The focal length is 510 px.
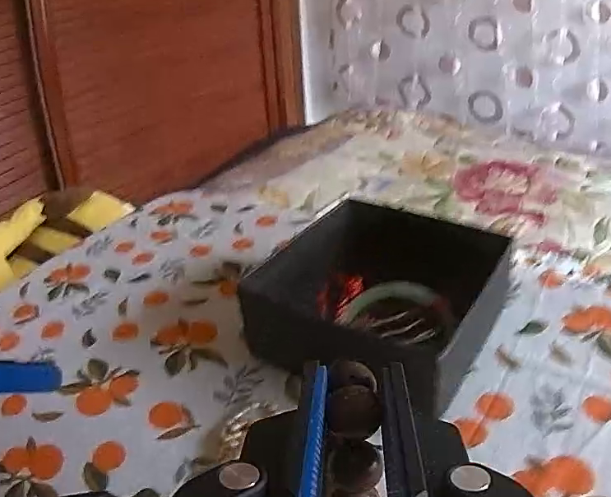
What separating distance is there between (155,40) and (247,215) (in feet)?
2.53

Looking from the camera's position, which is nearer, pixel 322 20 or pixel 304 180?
pixel 304 180

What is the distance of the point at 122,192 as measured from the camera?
1.08m

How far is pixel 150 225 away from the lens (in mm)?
493

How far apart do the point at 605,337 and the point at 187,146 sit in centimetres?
109.8

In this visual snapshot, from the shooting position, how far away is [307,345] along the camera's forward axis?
27.2 cm

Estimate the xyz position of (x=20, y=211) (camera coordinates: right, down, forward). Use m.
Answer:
(-0.393, -0.050, 0.616)

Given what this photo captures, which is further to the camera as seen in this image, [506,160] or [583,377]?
[506,160]

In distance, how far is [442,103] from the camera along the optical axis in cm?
213.9

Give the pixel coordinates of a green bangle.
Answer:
[400, 292]

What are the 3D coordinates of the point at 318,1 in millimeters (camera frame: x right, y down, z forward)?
(43, -1174, 2211)

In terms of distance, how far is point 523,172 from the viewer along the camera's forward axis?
3.852ft

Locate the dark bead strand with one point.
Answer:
(357, 465)

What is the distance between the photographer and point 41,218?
635 mm

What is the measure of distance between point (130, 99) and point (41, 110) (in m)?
0.22

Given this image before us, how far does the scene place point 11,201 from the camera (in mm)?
877

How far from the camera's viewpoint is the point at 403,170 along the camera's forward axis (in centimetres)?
123.6

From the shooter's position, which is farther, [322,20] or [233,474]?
[322,20]

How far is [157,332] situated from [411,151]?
1094mm
